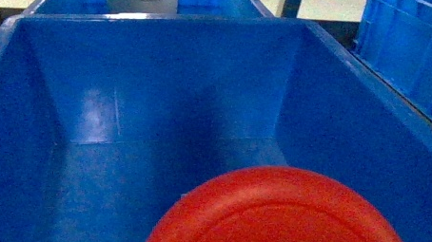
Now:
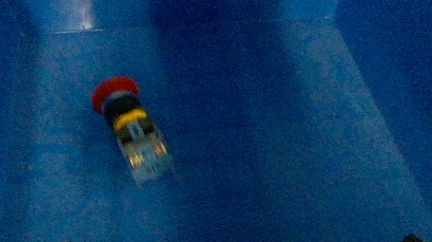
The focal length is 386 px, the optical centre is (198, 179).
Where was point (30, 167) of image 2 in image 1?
[53, 227]
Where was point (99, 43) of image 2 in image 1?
[108, 151]
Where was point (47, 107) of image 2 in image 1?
[68, 189]
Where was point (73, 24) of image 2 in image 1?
[91, 138]
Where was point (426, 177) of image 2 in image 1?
hidden
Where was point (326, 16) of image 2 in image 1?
[268, 137]
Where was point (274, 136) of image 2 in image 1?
hidden
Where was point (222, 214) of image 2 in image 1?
out of view
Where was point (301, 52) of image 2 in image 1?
[251, 159]
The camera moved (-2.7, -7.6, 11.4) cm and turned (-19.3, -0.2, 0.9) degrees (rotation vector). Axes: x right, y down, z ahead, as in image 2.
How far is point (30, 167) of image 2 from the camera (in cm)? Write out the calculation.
Match in image 1: (53, 227)
Lens distortion: small
Without the rotation = (53, 227) rotated by (19.3, 0.2, -0.9) degrees = (52, 98)
Parallax in y = 98 - 167 = -69 px
Pixels from centre = 98 - 179 = -81 px
Depth = (focal length * move down - pixels from centre * move ahead) / parallax = (386 * (-7.6) - (-81) * 11.4) / (-69) = (-2933.6 - (-923.4)) / (-69) = -2010.2 / (-69) = 29.1 cm
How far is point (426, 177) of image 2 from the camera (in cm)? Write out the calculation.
Match in image 1: hidden, so can't triangulate
Estimated depth ≈ 29.7 cm
